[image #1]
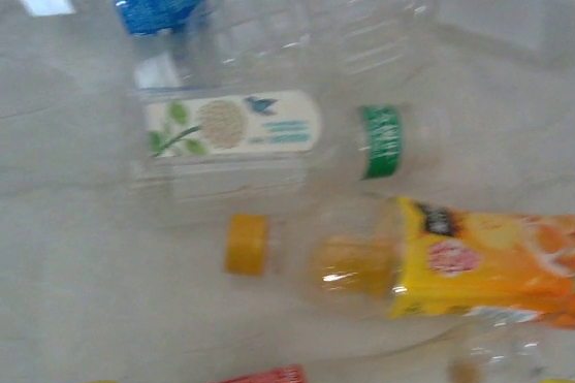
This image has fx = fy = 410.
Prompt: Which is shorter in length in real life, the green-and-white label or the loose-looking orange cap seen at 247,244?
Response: the loose-looking orange cap

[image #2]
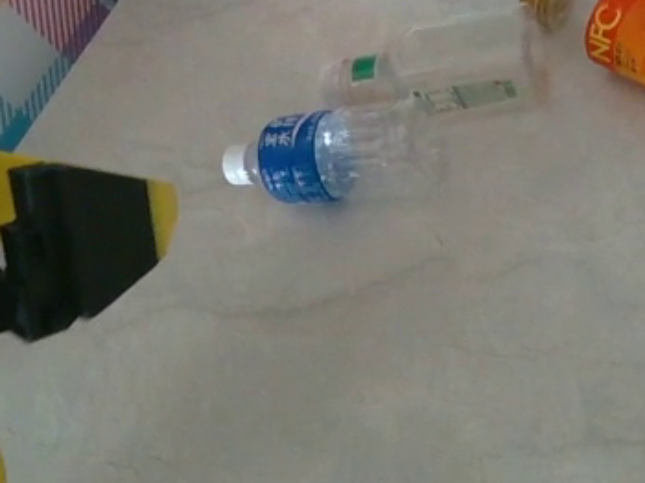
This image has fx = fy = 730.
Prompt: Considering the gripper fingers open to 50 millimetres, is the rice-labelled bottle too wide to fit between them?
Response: yes

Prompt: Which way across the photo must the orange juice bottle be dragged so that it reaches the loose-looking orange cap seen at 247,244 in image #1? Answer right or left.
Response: left

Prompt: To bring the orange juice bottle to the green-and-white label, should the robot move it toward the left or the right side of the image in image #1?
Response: left

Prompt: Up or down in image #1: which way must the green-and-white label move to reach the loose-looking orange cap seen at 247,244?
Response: down

